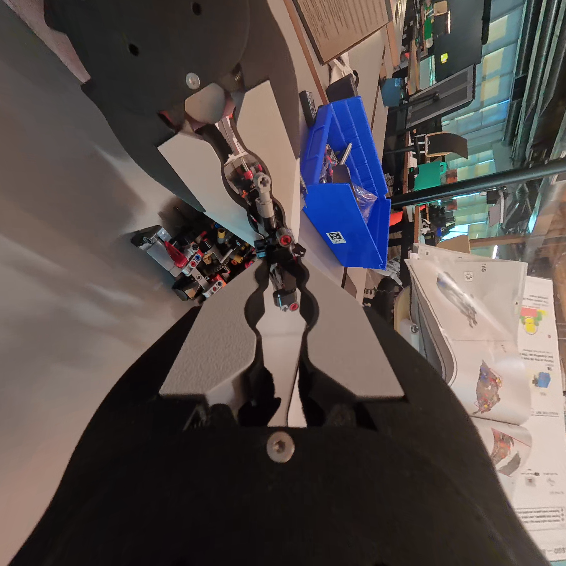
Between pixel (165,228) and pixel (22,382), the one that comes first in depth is pixel (22,382).
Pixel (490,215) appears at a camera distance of 1943 millimeters.
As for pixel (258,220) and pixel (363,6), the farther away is pixel (363,6).
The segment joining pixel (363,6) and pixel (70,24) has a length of 559 millimeters.
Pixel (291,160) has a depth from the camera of 142 millimeters.
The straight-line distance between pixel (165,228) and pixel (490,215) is 2543 millimeters.
